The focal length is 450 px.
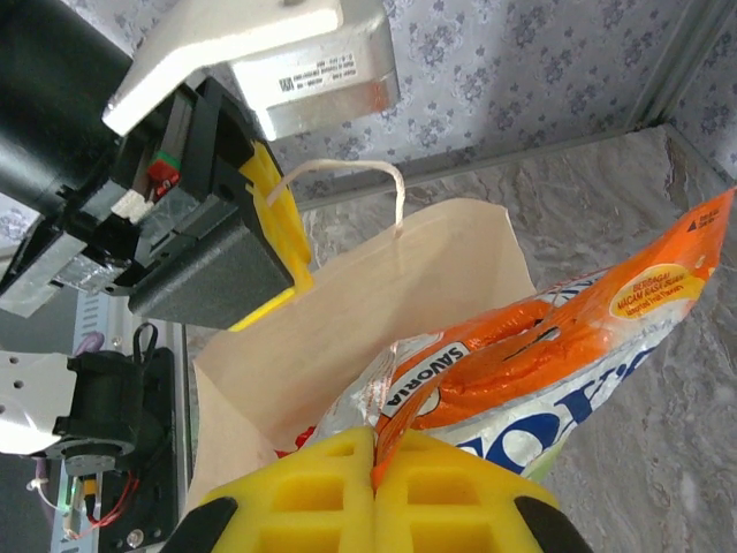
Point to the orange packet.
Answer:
[576, 334]

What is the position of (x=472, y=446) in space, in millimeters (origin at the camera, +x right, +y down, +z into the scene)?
(23, 37, 99)

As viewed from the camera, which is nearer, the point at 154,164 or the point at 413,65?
the point at 154,164

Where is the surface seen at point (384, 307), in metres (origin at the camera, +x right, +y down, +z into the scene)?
(0.010, 0.021, 0.317)

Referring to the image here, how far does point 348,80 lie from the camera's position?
0.115 meters

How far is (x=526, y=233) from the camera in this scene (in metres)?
0.568

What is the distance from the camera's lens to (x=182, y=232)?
13.8 centimetres

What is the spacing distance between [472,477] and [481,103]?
62.1 centimetres

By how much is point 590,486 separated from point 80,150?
46.9 cm

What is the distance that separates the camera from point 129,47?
43.7 cm

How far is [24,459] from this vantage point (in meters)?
0.468

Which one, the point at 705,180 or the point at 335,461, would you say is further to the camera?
the point at 705,180

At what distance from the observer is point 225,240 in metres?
0.141

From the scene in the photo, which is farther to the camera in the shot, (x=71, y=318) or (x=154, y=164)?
(x=71, y=318)

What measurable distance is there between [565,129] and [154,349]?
66.0 centimetres

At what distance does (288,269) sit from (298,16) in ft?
0.284

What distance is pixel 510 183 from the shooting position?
2.014 feet

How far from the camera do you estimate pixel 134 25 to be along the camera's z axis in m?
0.423
